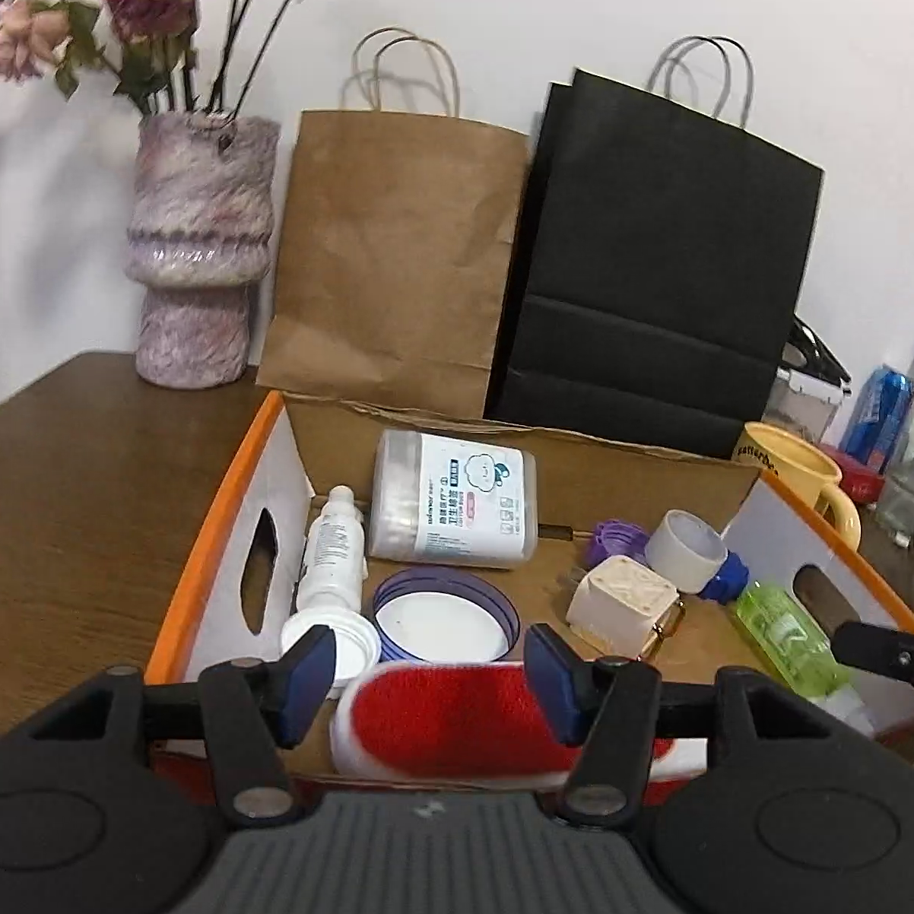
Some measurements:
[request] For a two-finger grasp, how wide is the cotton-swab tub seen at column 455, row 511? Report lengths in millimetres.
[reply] approx. 86 millimetres
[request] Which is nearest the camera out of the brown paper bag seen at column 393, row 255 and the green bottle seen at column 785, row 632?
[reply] the green bottle
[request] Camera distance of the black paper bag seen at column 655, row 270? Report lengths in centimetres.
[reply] approx. 42 centimetres
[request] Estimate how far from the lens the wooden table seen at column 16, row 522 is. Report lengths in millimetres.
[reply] approx. 265 millimetres
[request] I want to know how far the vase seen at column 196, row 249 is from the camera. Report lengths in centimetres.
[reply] approx. 40 centimetres
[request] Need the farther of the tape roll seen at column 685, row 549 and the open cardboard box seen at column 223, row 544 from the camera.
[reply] the tape roll
